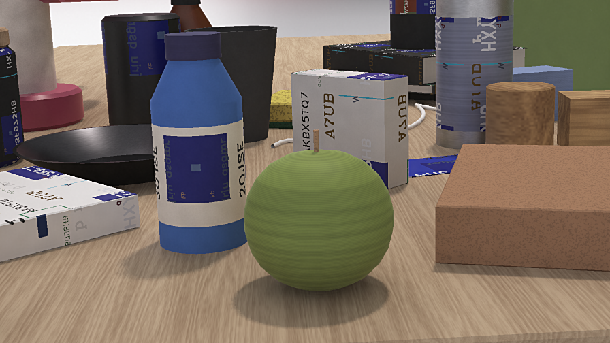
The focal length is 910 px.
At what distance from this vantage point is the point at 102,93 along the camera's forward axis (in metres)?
1.157

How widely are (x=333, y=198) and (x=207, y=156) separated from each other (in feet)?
0.346

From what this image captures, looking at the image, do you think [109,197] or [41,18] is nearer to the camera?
[109,197]

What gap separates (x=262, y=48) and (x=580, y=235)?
15.86 inches

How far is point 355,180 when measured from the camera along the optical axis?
1.320 ft

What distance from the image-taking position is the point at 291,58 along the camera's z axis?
1.530 m

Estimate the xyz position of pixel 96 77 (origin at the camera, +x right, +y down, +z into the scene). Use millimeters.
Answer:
(-309, -140, 1343)

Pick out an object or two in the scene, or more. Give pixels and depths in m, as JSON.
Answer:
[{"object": "cylinder", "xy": [520, 113], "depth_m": 0.661}, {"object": "can", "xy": [134, 62], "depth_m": 0.831}, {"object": "box", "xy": [355, 118], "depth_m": 0.616}, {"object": "bottle", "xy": [198, 148], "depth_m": 0.474}]

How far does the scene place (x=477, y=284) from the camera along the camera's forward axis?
427mm

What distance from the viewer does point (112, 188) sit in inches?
21.77

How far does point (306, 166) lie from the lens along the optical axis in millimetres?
405

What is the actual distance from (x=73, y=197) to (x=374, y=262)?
21.0 centimetres

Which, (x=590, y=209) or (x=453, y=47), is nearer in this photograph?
(x=590, y=209)

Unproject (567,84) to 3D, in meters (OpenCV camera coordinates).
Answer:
(0.246, -0.081, 0.848)

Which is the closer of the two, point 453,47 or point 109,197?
point 109,197

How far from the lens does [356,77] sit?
61.0cm

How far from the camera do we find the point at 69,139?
0.737 m

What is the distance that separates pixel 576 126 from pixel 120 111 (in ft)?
1.342
